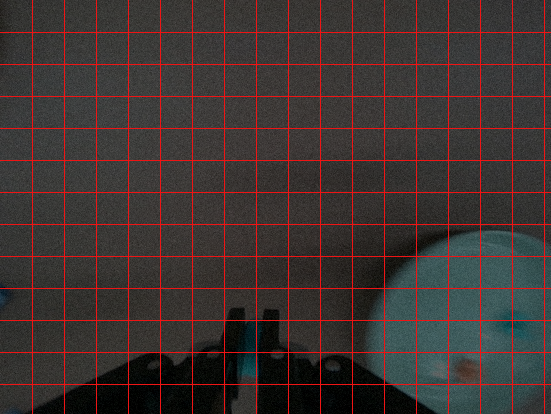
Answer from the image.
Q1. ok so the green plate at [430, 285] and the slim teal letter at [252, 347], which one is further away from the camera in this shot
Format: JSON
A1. {"estimate": "green plate"}

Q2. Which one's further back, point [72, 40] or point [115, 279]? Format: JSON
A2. {"estimate": "point [115, 279]"}

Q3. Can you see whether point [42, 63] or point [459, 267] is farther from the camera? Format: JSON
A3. {"estimate": "point [459, 267]"}

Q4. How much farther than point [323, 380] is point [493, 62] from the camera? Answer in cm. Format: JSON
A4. {"estimate_cm": 16.9}

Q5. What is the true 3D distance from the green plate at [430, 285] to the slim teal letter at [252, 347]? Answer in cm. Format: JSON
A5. {"estimate_cm": 22.7}

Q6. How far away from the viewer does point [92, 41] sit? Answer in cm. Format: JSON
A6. {"estimate_cm": 24.4}

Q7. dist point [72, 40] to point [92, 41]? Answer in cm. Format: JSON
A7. {"estimate_cm": 1.4}

